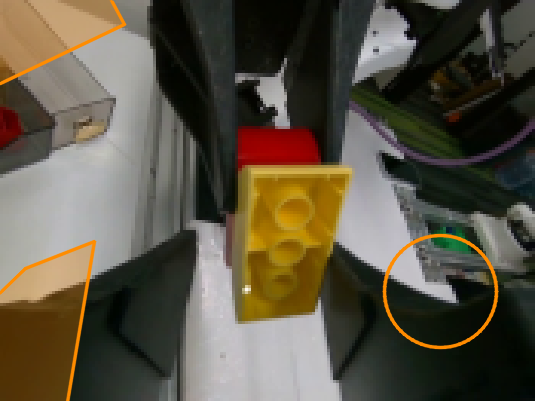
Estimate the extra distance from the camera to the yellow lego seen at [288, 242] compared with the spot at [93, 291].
Around 0.026 metres, I think.
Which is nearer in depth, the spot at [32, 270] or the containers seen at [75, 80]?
The spot at [32, 270] sits closer.
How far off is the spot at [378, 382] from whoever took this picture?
About 0.070 metres.
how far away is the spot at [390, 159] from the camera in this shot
Roughly 0.828 metres.
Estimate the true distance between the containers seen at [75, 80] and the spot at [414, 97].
3.971 metres
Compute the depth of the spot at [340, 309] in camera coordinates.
The depth is 0.097 metres.
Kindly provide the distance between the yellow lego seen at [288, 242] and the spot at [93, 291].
Looks like 0.056 metres.
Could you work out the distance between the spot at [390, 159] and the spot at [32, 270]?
They're about 0.765 metres apart.
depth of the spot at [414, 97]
Somewhere near 3.729 metres.
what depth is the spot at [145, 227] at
Roughly 0.413 metres.
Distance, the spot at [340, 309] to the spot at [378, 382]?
Roughly 0.029 metres.
